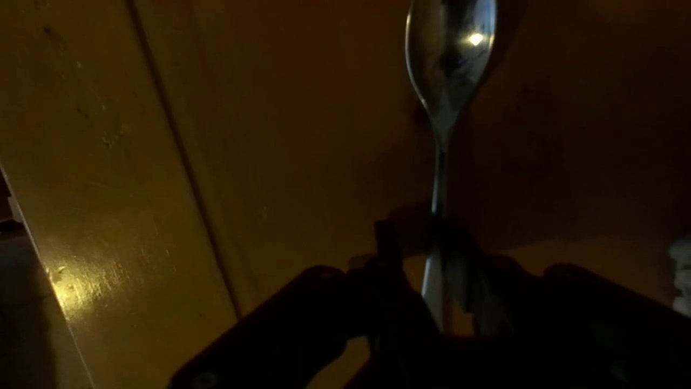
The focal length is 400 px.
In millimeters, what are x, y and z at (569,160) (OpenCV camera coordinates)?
(92, -15, 165)

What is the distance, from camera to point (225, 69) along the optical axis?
160 mm

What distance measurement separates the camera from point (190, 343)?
183 millimetres

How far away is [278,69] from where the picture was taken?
160 millimetres

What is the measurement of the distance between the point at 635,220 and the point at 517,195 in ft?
0.166

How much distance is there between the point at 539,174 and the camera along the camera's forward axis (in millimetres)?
166

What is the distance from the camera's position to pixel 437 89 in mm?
153

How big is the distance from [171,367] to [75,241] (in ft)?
0.236

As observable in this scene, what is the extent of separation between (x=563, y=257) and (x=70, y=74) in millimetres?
220

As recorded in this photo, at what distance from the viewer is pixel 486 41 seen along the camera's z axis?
0.486ft

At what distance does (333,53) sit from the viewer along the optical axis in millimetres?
158

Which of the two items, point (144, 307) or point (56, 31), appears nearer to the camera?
point (56, 31)

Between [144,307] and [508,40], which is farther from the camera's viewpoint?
[144,307]

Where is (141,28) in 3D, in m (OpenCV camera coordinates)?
(-0.082, -0.067, 0.158)

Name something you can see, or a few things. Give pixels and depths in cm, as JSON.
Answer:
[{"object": "silver spoon", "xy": [444, 129], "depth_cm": 15.9}]

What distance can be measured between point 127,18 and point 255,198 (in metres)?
0.086

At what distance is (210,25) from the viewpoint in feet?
0.515

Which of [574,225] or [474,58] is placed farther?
[574,225]
